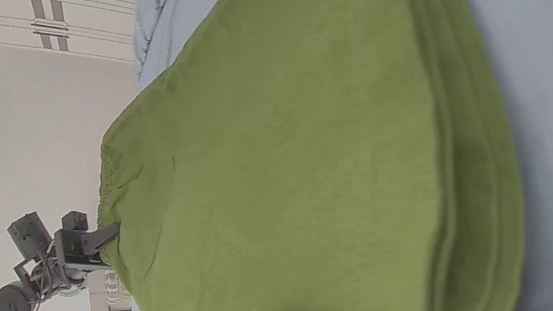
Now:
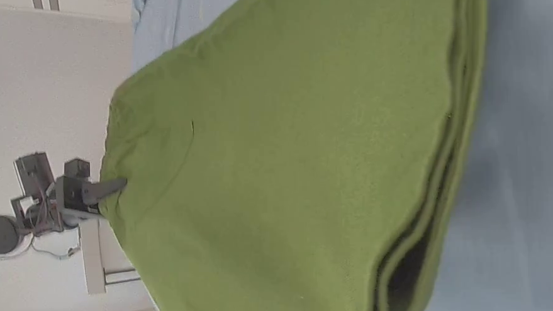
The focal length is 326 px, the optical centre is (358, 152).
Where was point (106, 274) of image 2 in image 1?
out of view
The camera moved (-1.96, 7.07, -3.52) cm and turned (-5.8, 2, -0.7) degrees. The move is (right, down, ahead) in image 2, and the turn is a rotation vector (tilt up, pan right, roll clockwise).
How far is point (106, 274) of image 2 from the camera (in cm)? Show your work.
Match in image 1: out of view, so can't triangulate
Estimated depth: about 256.9 cm
